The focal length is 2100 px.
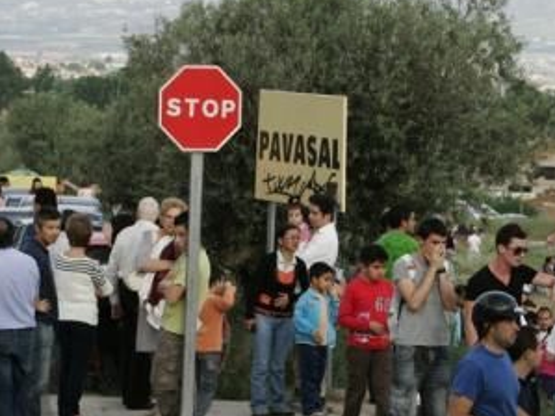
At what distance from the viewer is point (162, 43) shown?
4571cm

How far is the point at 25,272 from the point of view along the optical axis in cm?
1647

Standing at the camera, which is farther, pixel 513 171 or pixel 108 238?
pixel 513 171

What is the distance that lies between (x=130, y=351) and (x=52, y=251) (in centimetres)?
195

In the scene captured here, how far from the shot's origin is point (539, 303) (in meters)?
26.7

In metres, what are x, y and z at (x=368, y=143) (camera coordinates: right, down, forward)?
(1.49, -1.05, 34.47)

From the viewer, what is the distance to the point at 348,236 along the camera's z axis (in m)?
33.3

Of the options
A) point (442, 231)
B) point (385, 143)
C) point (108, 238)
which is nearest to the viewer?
point (442, 231)

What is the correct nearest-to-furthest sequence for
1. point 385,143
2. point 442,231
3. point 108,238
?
point 442,231
point 108,238
point 385,143

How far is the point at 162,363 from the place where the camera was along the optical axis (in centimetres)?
1774

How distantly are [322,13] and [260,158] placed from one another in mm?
15906

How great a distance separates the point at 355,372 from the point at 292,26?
20.2m

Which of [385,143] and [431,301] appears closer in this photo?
[431,301]

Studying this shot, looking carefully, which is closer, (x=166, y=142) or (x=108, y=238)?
(x=108, y=238)

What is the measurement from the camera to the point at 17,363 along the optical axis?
16.6 m

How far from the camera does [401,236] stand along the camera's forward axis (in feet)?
59.5

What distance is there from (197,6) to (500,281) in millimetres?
27424

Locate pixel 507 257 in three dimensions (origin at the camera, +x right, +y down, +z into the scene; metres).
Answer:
(1.65, 0.35, 15.00)

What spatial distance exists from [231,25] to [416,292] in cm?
2407

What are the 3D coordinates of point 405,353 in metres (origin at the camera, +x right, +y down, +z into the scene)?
(0.97, 1.10, 15.83)

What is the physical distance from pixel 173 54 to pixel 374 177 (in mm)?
11610

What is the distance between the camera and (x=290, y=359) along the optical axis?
2311 centimetres

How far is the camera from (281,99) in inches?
850
